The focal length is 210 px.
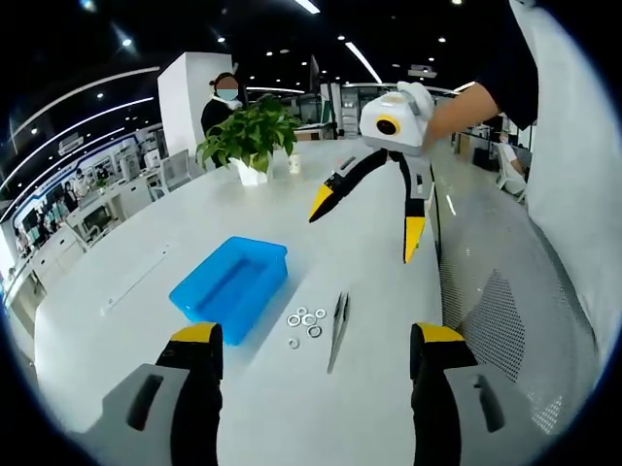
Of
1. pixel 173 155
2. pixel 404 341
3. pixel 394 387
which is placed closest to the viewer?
pixel 394 387

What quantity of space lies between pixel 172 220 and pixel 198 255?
0.306 m

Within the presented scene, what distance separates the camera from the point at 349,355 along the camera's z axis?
0.681ft

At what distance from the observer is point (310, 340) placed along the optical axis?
23.1cm

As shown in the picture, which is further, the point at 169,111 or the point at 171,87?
the point at 169,111

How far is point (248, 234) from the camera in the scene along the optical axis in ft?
1.499

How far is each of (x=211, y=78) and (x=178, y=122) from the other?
0.927 metres

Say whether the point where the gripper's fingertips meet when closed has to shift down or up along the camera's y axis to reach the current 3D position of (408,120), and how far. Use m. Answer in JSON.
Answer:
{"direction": "up", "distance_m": 0.174}

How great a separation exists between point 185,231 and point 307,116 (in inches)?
232.03

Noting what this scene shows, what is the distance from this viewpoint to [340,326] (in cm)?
24.4

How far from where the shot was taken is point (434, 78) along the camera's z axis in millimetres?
3717

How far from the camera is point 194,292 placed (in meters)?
0.277

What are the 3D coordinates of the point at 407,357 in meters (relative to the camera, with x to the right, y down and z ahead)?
(0.109, 0.145, 0.192)

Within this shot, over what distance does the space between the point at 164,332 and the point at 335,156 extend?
1085mm

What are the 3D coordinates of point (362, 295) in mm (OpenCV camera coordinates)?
(68, 90, 285)

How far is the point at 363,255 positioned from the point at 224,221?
0.384 metres

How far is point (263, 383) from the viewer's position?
0.595ft

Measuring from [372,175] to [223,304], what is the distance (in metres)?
0.682

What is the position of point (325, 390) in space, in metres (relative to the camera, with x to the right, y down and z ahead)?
(0.011, 0.167, 0.173)

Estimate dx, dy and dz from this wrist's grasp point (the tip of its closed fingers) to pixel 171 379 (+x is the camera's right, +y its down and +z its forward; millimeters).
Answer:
(-59, -2, -66)

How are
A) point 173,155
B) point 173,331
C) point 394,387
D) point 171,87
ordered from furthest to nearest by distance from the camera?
point 171,87, point 173,155, point 173,331, point 394,387

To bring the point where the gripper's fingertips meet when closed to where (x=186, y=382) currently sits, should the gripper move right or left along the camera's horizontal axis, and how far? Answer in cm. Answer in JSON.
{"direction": "left", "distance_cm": 5.3}

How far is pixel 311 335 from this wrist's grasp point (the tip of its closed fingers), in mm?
139

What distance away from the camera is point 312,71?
1.464m

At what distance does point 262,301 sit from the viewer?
0.273 metres

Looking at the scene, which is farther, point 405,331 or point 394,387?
point 405,331

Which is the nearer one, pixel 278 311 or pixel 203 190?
pixel 278 311
